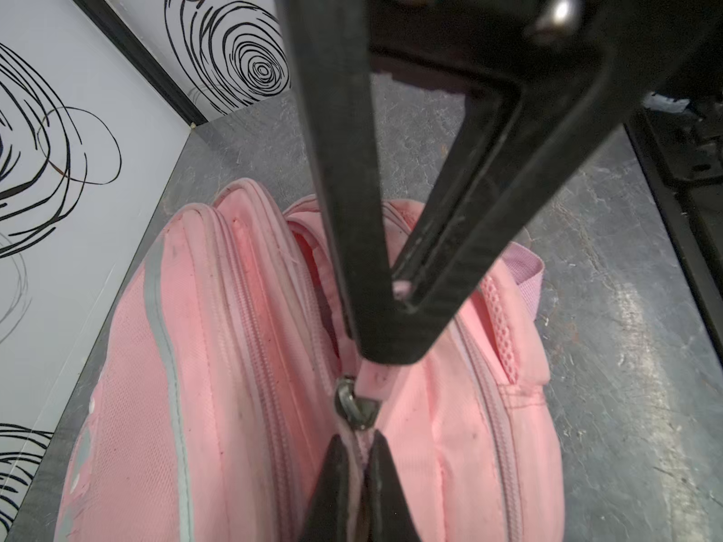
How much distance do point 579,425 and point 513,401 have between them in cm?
15.1

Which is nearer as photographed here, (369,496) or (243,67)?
(369,496)

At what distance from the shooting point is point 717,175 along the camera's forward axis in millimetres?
241

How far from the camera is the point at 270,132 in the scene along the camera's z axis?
1.767 feet

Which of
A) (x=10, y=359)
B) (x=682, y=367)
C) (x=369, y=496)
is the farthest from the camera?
(x=10, y=359)

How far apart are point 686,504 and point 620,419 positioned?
0.047 meters

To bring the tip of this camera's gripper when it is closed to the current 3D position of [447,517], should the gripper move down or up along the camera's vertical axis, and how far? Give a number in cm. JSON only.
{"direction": "down", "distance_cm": 2.4}

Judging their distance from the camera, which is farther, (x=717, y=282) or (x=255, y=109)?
(x=255, y=109)

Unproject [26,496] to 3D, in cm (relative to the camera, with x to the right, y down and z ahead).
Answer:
(-46.3, 29.1, 40.9)

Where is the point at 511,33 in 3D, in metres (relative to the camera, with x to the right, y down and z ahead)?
(0.023, -0.035, 0.048)

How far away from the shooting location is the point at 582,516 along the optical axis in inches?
7.52

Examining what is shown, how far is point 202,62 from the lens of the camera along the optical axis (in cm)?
61.7

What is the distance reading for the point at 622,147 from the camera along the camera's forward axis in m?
0.288

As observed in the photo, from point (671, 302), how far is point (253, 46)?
0.702 m

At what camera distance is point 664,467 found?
187 mm

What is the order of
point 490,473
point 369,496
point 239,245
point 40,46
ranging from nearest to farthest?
point 369,496 → point 490,473 → point 239,245 → point 40,46

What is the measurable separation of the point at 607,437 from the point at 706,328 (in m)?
0.100

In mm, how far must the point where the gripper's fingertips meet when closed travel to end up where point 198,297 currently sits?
95

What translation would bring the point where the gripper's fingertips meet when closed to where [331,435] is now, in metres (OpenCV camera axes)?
(-0.009, 0.000, 0.009)

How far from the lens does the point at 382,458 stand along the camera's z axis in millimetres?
80

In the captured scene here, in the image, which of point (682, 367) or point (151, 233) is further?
point (151, 233)

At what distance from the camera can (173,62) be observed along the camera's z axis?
2.044ft

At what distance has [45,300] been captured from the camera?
1.485ft

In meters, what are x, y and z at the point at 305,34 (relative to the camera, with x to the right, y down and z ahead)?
(-0.007, -0.028, 0.039)

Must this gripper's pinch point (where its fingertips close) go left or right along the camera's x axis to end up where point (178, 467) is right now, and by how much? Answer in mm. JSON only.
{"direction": "left", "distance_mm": 73}

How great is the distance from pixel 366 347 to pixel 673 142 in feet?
1.150

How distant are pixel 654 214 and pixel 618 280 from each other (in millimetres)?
64
